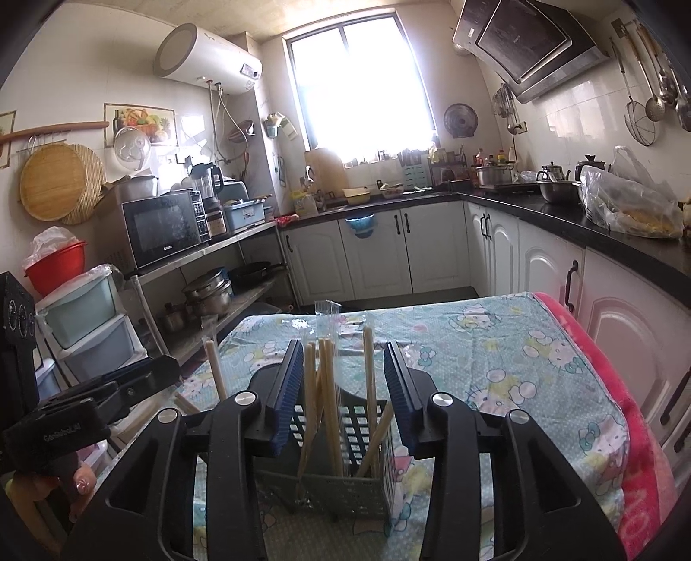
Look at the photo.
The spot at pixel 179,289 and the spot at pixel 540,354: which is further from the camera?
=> The spot at pixel 179,289
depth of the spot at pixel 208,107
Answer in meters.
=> 1.53 meters
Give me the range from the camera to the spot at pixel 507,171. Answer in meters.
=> 1.22 meters
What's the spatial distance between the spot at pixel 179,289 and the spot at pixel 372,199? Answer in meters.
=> 1.50 meters
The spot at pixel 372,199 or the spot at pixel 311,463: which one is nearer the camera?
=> The spot at pixel 311,463
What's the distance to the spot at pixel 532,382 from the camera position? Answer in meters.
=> 0.29 meters
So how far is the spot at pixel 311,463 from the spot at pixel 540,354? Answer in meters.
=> 0.38 meters
